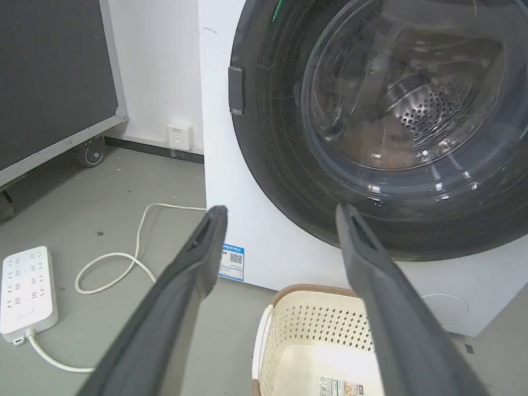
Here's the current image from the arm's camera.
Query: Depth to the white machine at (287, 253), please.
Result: 566 mm
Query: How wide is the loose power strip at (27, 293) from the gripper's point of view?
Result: 111 mm
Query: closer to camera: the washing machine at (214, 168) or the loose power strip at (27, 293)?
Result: the washing machine
